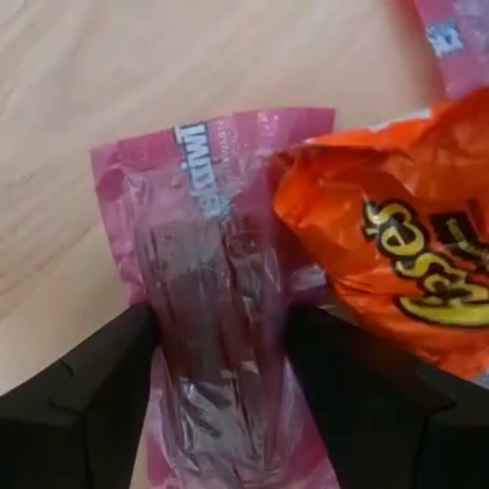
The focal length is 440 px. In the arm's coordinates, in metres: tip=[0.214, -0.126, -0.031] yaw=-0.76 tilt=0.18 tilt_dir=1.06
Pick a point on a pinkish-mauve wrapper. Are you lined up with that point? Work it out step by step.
Pinkish-mauve wrapper: pixel (211, 231)
Going straight down, the gripper lands at: (220, 326)
Gap right in the picture ≈ -0.003 m
Gap up in the picture ≈ 0.026 m
Picture right, in the arm's axes = (cos(yaw), sin(yaw)) = (cos(-0.76), sin(-0.76)) = (0.725, -0.689)
Picture up, in the arm's axes = (-sin(yaw), cos(yaw)) = (0.689, 0.725)
Move = gap right * picture right + gap up * picture up = -0.003 * (0.725, -0.689) + 0.026 * (0.689, 0.725) = (0.016, 0.021) m
Goal = tip + move = (0.214, -0.126) + (0.016, 0.021) = (0.230, -0.105) m
Distance to move = sqrt(0.016^2 + 0.021^2) = 0.026 m
Lined up (within 0.02 m)? 0.026 >= 0.02, so no
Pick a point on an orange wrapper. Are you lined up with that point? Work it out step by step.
Orange wrapper: pixel (435, 245)
Going straight down, the gripper lands at: (220, 326)
Gap right in the picture ≈ 0.035 m
Gap up in the picture ≈ 0.026 m
Picture right, in the arm's axes = (cos(yaw), sin(yaw)) = (cos(-0.76), sin(-0.76)) = (0.725, -0.689)
Picture up, in the arm's axes = (-sin(yaw), cos(yaw)) = (0.689, 0.725)
Move = gap right * picture right + gap up * picture up = 0.035 * (0.725, -0.689) + 0.026 * (0.689, 0.725) = (0.043, -0.005) m
Goal = tip + move = (0.214, -0.126) + (0.043, -0.005) = (0.257, -0.131) m
Distance to move = sqrt(0.043^2 + (-0.005)^2) = 0.043 m
Lined up (within 0.02 m)? 0.043 >= 0.02, so no
